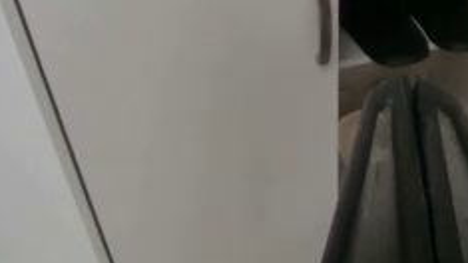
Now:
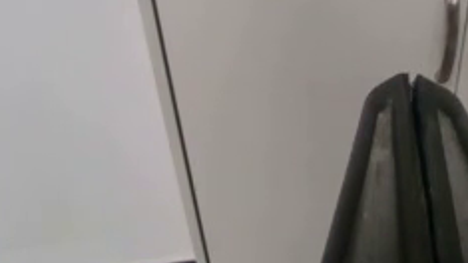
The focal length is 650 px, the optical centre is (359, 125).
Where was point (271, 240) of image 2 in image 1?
[177, 238]
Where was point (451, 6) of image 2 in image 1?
out of view
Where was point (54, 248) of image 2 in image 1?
out of view
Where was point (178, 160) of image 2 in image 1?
[66, 166]
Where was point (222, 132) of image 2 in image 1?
[109, 134]
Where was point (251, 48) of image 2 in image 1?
[128, 46]
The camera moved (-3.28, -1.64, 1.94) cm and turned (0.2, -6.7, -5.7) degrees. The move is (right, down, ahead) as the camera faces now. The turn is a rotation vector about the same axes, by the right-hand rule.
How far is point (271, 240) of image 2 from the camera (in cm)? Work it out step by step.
Match in image 1: (177, 238)
Lens distortion: small
Corrected for the turn = (177, 238) rotated by (-0.2, 6.7, 5.7) degrees = (246, 223)
Parallax in x = 246 - 271 = -25 px
Pixels from centre = 246 - 359 = -113 px
Depth = (focal length * move right - pixels from centre * move ahead) / parallax = (650 * (-3.28) - (-113) * 1.94) / (-25) = (-2132 - (-219.22)) / (-25) = -1912.78 / (-25) = 76.5 cm
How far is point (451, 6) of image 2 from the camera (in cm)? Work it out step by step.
Match in image 1: out of view, so can't triangulate
Depth by eye ≈ 58.6 cm
